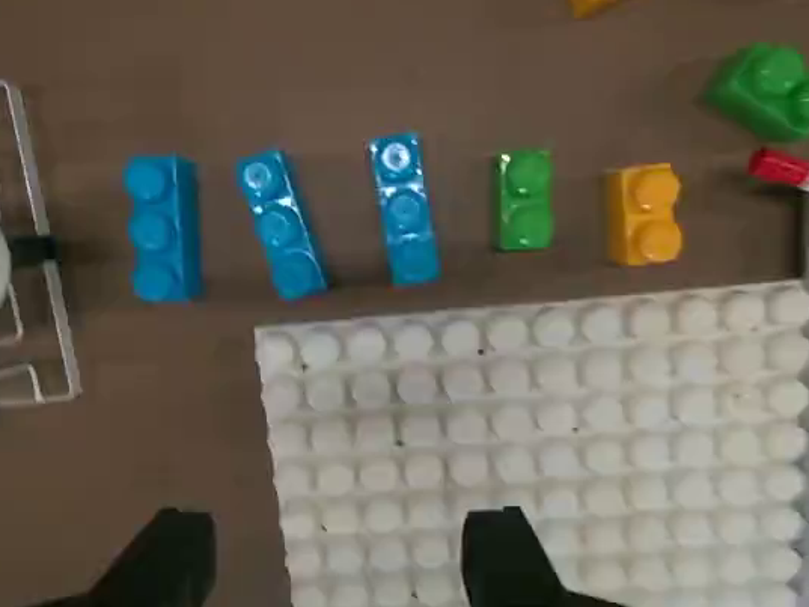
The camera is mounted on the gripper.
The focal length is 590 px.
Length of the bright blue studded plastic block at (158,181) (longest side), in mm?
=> 91 mm
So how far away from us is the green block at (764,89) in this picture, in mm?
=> 342 mm
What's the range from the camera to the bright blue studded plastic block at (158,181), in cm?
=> 36.6 cm
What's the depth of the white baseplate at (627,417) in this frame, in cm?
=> 40.4 cm
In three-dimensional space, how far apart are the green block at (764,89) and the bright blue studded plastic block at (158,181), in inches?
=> 14.6 in
